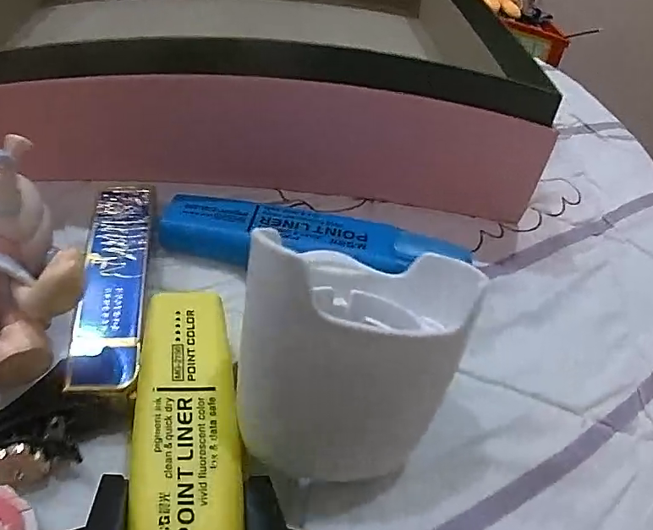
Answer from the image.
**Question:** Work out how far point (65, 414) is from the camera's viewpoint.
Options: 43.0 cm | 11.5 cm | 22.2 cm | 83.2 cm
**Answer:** 11.5 cm

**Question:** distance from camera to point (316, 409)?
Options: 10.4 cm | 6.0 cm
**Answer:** 10.4 cm

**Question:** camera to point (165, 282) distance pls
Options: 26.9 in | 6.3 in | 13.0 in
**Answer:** 6.3 in

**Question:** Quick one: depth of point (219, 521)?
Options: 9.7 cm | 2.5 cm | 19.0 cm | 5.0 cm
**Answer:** 9.7 cm

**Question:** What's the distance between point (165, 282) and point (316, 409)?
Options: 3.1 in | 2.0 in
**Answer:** 3.1 in

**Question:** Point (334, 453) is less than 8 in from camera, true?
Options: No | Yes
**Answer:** Yes

